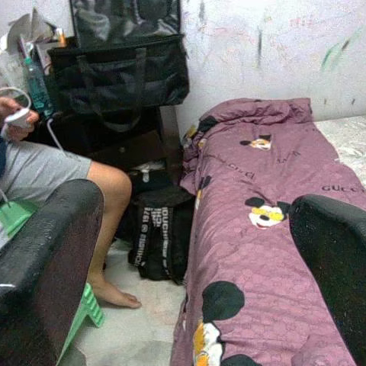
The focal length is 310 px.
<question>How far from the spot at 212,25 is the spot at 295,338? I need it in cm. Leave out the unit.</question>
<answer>110.0</answer>
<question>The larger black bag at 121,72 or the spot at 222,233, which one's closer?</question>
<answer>spot at 222,233</answer>
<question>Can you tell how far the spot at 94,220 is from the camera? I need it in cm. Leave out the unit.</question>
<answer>9.5</answer>
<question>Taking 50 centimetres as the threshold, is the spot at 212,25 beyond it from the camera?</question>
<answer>yes</answer>
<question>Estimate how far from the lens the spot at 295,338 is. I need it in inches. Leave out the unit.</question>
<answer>18.2</answer>
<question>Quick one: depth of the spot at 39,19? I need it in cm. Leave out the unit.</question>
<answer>111.3</answer>
